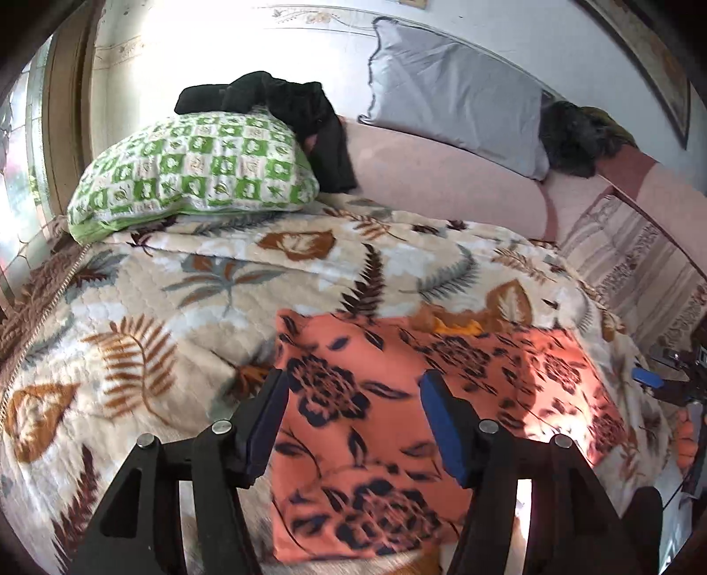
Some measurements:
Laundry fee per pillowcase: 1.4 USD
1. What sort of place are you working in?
You are working indoors at a bed or wide couch covered with a printed blanket.
2. From where this photo was taken, how far away is the leaf-print blanket located at (168, 288)?
0.316 meters.
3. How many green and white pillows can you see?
There is one green and white pillow.
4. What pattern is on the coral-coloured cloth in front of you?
Dark flowers and leaves
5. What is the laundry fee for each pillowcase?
1.4 USD
